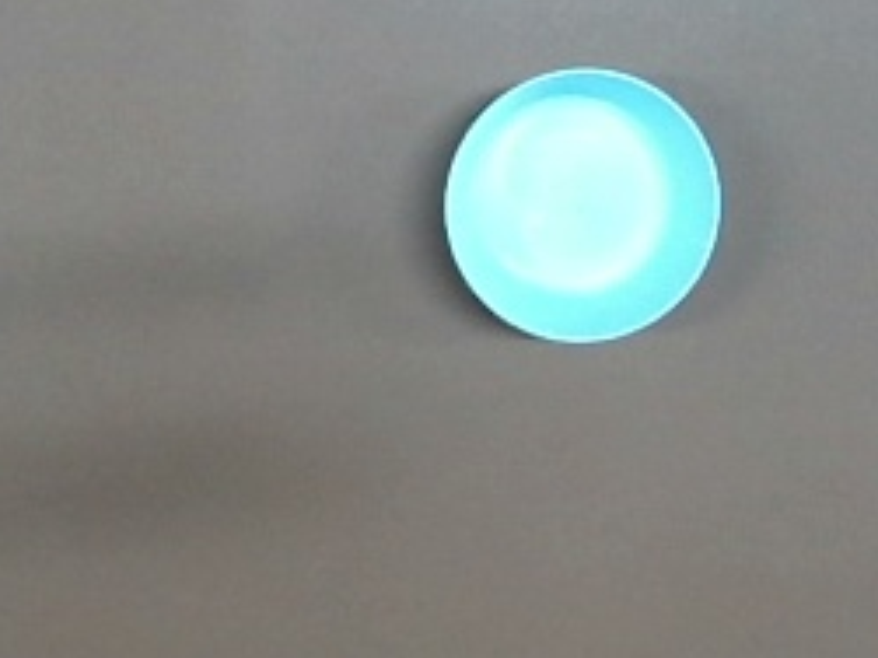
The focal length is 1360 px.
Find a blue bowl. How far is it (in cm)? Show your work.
Pixel: (578, 190)
Opposite edges: (445, 206), (718, 206)
Size in the image = 718 - 445 = 273 px
Physical size ≈ 12.2 cm
Depth = focal length × physical size / size in the image = 1360 × 12.2 / 273 = 60.8 cm
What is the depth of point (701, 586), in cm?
67.0
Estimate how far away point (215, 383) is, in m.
0.655
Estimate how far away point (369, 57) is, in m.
0.628
